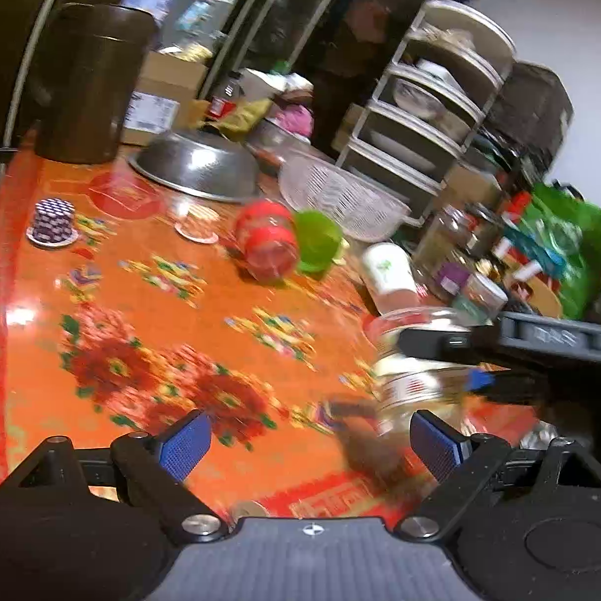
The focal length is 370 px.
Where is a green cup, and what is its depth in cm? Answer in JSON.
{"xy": [319, 237], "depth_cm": 43.1}
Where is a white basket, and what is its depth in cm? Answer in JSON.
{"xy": [368, 215], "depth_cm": 56.7}
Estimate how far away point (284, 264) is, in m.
0.372
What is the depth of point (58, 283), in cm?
24.4
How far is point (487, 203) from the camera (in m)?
1.026
